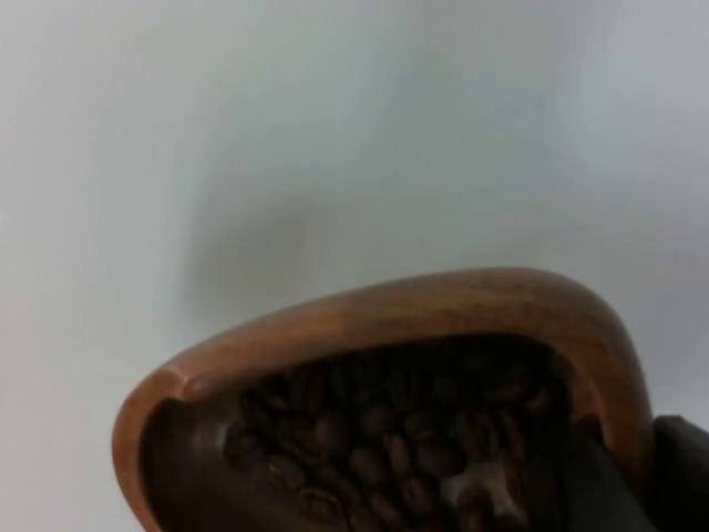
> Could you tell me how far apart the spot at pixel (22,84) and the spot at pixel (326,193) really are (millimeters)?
About 94 mm, straight-line.
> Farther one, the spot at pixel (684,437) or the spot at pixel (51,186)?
Farther: the spot at pixel (51,186)
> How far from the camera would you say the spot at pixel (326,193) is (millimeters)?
Somewhere near 200 mm.
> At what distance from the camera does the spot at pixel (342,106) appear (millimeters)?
Estimated at 199 mm.
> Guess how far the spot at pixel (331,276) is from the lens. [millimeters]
Depth: 202 mm.
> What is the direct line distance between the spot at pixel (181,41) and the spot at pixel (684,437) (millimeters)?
Roughly 166 mm in a straight line.
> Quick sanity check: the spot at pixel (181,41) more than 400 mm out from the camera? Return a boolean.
False
